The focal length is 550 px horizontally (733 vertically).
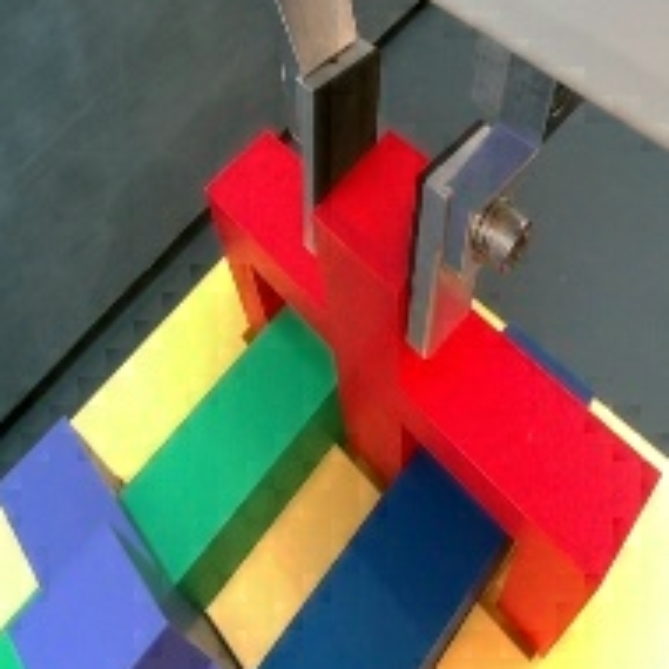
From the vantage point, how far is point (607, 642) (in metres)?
0.179

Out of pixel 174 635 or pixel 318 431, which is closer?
pixel 174 635

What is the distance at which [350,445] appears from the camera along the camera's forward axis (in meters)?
0.230

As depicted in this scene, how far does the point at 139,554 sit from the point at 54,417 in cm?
19.8

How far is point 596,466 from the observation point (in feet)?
0.493

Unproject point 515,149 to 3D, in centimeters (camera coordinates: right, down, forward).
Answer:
(3.7, -2.8, 11.2)

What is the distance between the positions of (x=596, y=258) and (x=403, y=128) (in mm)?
144

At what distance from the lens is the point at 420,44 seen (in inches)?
16.56

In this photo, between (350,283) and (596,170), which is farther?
(596,170)

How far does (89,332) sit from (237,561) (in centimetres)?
19.2

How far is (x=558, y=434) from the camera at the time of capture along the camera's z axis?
0.155 meters

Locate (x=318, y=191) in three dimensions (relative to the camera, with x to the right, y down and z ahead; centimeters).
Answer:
(-0.4, -2.9, 15.3)

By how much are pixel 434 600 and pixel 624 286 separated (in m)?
0.204

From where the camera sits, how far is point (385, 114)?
1.286 ft

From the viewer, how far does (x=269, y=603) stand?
202 millimetres

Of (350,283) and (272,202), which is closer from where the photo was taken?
(350,283)

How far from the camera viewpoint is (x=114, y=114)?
33.9cm
